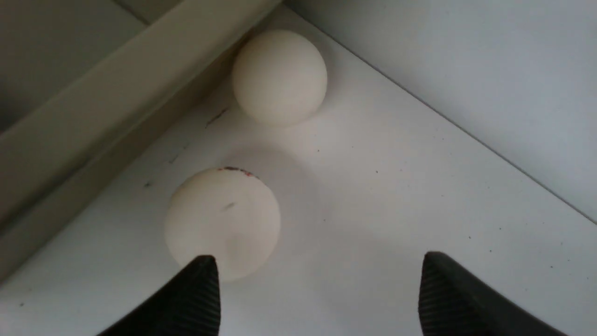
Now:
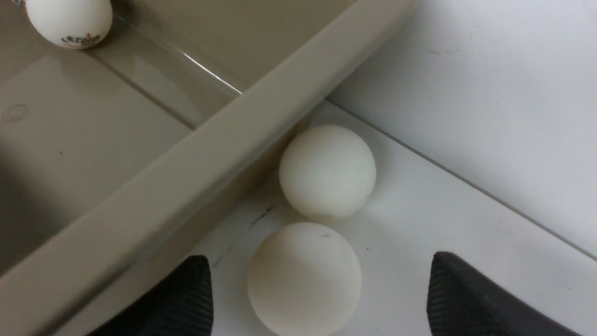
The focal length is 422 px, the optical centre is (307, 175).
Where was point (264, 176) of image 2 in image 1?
[218, 79]
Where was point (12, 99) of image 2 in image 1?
out of view
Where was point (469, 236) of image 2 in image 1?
[406, 144]
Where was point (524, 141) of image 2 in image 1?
[463, 59]
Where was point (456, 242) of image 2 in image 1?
[394, 149]
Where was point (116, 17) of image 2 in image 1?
out of view
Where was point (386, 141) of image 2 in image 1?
[338, 51]
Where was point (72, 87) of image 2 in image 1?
out of view
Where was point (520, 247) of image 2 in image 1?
[447, 155]
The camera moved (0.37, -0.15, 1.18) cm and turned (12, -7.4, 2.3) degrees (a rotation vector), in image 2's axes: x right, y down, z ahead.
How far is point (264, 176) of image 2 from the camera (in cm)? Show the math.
Same point in image 1: (218, 79)
Lens distortion: small
With the camera's turn undone = (218, 79) rotated by (-12, 7.4, -2.3) degrees = (273, 172)
Disparity in x = 273 - 264 = 9 px, too small to triangulate
Estimated depth ≈ 18.8 cm
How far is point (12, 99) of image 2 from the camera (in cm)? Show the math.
Same point in image 1: out of view, so can't triangulate
Estimated depth ≈ 20.9 cm
